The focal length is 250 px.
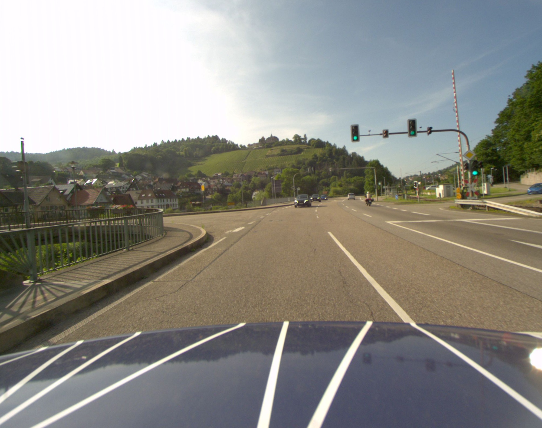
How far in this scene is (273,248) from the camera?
26.2ft

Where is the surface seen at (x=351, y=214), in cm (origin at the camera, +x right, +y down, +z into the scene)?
(762, 1, 2262)

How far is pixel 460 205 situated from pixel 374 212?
7.16 meters

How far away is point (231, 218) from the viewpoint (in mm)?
19168

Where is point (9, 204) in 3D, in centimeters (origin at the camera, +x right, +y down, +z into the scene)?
(-5916, -240, 6029)

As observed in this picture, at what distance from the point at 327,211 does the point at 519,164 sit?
248 feet

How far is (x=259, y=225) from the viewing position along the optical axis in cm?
1393

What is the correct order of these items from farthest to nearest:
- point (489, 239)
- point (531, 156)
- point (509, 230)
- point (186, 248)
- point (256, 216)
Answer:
point (531, 156), point (256, 216), point (509, 230), point (489, 239), point (186, 248)

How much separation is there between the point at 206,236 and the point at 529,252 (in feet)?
35.9

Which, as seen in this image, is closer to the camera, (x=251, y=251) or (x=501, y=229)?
(x=251, y=251)

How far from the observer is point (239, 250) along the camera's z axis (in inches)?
314

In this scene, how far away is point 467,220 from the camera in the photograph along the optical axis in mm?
14913

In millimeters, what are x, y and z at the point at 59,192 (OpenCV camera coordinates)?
(-59581, -6244, 73780)

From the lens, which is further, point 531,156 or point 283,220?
point 531,156

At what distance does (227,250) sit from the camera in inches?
317

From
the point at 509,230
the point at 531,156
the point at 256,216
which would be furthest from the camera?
the point at 531,156

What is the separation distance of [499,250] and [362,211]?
64.6 feet

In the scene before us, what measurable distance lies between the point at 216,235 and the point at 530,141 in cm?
7981

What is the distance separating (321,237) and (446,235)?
204 inches

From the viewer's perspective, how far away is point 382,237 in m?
10.2

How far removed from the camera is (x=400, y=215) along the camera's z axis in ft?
65.8

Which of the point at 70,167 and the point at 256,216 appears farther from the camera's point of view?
the point at 70,167

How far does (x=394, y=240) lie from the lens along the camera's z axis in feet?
30.3
